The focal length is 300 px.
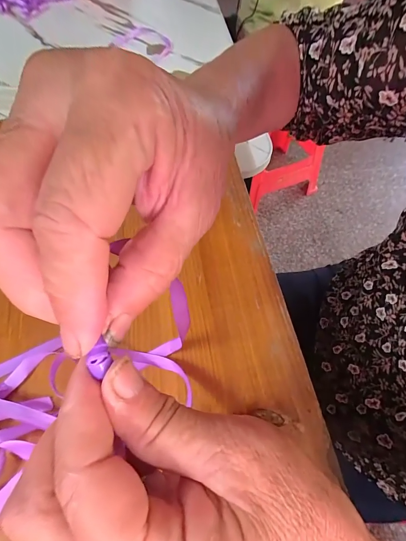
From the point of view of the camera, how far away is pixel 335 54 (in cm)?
22.9

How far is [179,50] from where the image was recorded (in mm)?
921

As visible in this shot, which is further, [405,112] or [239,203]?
[239,203]

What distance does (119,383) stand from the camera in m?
0.103

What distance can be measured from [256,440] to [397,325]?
24.4 centimetres

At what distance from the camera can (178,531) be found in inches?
3.15

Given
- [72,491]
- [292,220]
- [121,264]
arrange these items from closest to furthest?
[72,491] → [121,264] → [292,220]

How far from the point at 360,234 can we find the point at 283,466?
136.2 cm

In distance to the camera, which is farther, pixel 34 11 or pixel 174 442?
pixel 34 11

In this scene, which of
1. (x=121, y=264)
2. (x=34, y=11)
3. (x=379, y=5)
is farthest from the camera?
(x=34, y=11)

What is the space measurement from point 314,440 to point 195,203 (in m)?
0.199

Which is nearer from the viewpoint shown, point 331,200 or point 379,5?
point 379,5

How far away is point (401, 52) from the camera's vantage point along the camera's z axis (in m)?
0.197

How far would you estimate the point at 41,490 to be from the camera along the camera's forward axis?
86 millimetres

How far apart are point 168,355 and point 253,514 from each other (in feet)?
0.520

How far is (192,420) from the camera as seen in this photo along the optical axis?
103 millimetres

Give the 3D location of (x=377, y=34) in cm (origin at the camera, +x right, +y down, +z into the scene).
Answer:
(11.7, -15.7, 20.6)

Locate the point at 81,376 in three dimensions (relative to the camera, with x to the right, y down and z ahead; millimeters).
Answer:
(-40, 36, 101)

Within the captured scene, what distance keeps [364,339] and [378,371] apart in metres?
0.034

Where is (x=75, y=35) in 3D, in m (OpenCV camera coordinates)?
(-0.253, -0.470, 0.648)

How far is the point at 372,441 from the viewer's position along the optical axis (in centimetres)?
29.1

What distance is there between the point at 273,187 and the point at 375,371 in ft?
3.709

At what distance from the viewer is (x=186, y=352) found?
24.1cm
